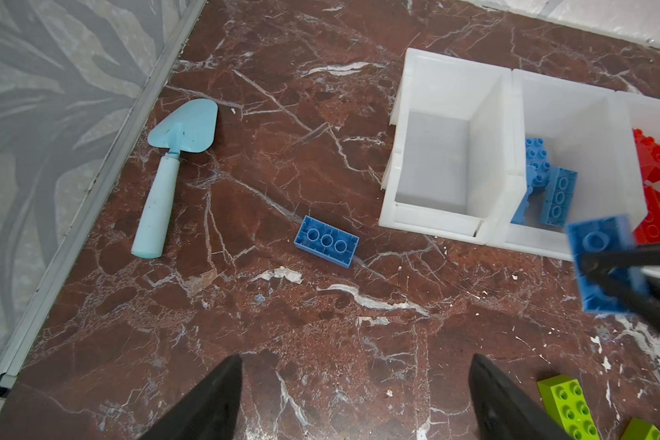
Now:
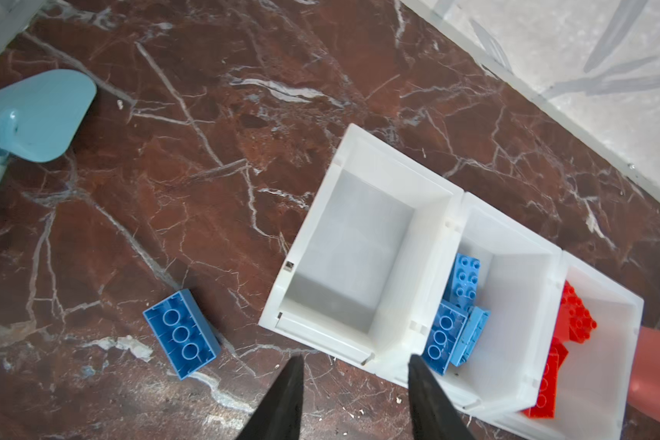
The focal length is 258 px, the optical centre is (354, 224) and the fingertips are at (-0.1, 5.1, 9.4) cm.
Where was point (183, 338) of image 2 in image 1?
[329, 242]
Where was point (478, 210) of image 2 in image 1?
[527, 79]
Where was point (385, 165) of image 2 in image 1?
[441, 71]
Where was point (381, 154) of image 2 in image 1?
[436, 61]
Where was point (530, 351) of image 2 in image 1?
[622, 174]
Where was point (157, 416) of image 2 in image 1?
[318, 324]
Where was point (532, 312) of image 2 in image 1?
[610, 146]
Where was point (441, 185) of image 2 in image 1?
[491, 70]
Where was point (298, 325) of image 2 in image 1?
[412, 212]
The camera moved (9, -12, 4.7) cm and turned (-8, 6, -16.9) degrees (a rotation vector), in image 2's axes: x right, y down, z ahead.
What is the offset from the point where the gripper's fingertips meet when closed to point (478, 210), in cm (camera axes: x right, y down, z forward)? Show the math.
Match in image 1: (527, 79)
Lens distortion: small, but non-square pixels can throw off triangulation
Depth by eye ≈ 24.0 cm
Right of the camera = (x - centre x) * depth / focal length = (478 - 354) * 24.0 / 258 = 11.5 cm
Down from the camera = (y - centre y) * depth / focal length = (210 - 224) * 24.0 / 258 = -1.3 cm
Offset = (right, down, depth) - fingertips = (11.5, -1.3, 24.0) - (-0.1, 5.1, 9.4) = (11.6, -6.4, 14.6) cm
Would closing now pinch that exact spot? no
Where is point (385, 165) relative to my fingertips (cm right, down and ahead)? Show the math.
Match in image 1: (441, 71)
Lens distortion: small, but non-square pixels can throw off triangulation
Depth by eye ≈ 23.8 cm
Right of the camera ≈ 2.9 cm
Down from the camera ≈ -5.1 cm
Offset = (right, down, depth) - fingertips = (2.9, -5.1, 23.8) - (-0.1, 5.1, 9.4) = (3.0, -10.2, 14.4) cm
Would closing now pinch that exact spot? no
